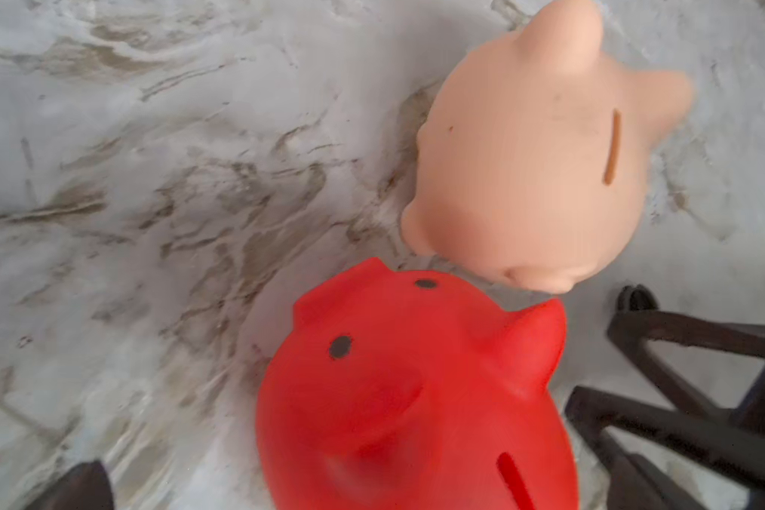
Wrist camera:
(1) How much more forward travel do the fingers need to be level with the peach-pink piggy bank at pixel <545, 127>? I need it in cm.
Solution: 12.7 cm
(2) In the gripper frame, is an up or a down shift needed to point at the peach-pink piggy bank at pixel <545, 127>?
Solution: up
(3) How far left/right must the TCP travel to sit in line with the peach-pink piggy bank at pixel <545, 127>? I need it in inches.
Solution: right by 2.8 in
